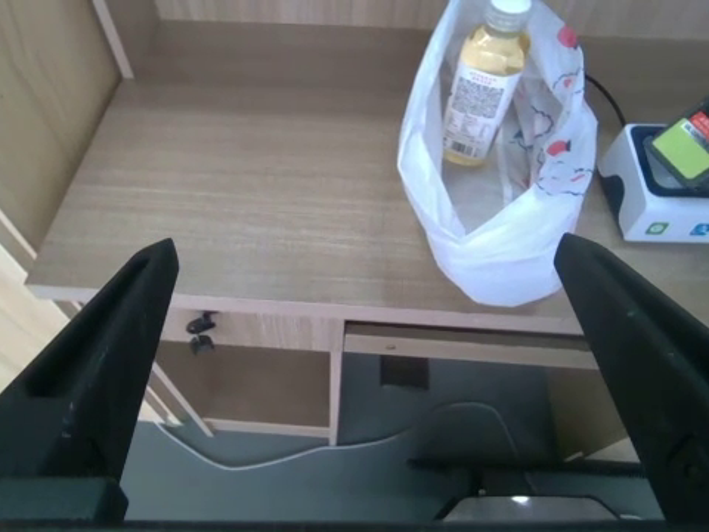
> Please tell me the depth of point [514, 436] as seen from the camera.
approx. 113 centimetres
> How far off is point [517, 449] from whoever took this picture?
approx. 111 centimetres
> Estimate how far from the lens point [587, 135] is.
approx. 54 centimetres
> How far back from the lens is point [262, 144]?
approx. 59 centimetres
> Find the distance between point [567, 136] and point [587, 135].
approx. 2 centimetres
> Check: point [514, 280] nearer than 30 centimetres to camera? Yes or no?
no
